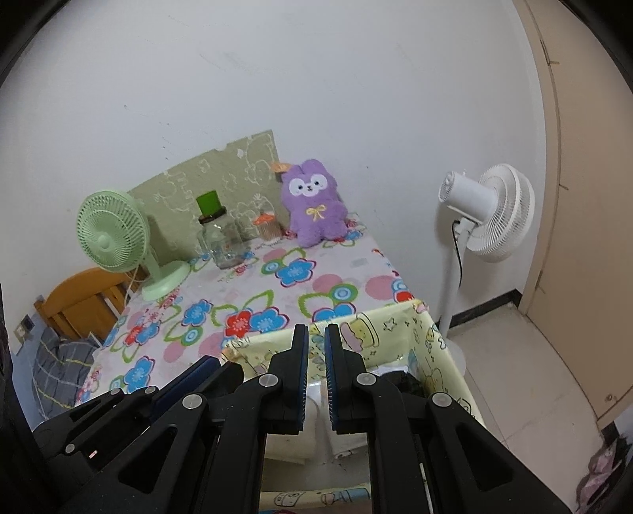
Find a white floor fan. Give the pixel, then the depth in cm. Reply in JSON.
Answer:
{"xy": [487, 214], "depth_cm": 52.1}

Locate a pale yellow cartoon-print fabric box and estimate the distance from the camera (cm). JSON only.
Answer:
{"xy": [400, 324], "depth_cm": 22.5}

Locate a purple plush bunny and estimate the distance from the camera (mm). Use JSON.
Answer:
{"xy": [315, 202], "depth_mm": 544}

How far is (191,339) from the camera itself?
39.4 cm

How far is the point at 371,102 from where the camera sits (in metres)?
0.530

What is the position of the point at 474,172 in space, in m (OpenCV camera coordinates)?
(0.549, -0.340, 0.653)

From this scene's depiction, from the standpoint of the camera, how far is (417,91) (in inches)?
20.15

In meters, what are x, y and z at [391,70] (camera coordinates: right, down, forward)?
(0.213, -0.554, 0.477)

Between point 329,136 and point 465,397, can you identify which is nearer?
point 465,397

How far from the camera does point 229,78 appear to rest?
45.4cm

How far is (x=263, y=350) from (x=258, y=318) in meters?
0.179

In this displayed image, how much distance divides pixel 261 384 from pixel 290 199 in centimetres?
53.4

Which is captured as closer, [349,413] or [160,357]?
[349,413]

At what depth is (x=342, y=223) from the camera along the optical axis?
56.1 cm

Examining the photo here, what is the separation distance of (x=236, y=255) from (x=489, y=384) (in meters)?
1.127

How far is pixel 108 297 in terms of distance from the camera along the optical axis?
710 millimetres

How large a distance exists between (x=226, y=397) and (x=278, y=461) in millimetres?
194

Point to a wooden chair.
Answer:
(83, 301)

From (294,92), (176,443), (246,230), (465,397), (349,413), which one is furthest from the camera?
(246,230)

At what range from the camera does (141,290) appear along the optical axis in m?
0.625

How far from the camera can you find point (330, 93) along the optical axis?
1.679ft
